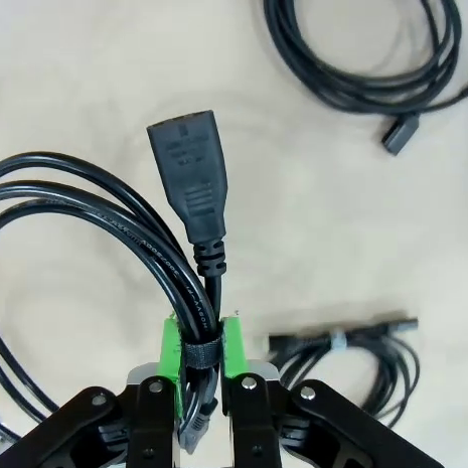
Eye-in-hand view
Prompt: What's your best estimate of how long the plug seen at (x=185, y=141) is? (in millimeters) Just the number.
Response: 57

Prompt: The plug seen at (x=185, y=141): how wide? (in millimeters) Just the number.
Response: 20

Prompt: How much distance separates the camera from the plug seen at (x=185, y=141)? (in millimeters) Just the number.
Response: 113

